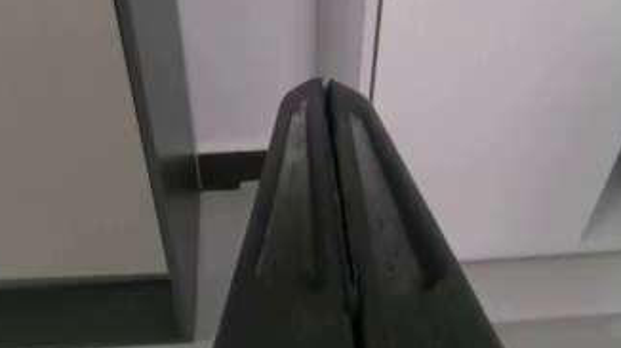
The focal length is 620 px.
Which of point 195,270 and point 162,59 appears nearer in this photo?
point 162,59

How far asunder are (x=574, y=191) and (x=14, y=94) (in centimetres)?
53.6

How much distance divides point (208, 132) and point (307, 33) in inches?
8.19

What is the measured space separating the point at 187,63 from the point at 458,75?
40.0 cm

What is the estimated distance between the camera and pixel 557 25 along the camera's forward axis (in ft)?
1.658

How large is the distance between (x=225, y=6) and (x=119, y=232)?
12.15 inches

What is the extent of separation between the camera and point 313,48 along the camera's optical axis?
805mm

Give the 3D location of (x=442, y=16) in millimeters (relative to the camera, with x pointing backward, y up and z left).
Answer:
(-489, 124, -103)

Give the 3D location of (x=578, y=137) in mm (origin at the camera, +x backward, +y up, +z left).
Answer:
(-596, 35, -249)

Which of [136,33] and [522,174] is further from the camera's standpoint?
[522,174]

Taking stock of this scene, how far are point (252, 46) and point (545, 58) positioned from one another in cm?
39.0

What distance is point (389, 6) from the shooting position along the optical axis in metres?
0.478

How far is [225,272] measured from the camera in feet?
2.803

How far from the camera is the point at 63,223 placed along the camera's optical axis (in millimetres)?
608

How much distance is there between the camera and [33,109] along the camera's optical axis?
0.508 m

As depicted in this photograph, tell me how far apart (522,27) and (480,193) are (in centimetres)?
18.9

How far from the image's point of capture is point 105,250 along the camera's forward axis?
641mm

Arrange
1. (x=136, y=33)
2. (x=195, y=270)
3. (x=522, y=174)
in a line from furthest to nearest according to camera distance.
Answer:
(x=195, y=270), (x=522, y=174), (x=136, y=33)

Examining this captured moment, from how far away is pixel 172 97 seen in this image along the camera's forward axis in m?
0.668

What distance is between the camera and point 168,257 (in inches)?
25.98

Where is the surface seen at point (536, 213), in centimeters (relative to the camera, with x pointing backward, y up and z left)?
(-66.5, -4.0, -23.3)

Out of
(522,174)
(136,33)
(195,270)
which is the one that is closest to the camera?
(136,33)
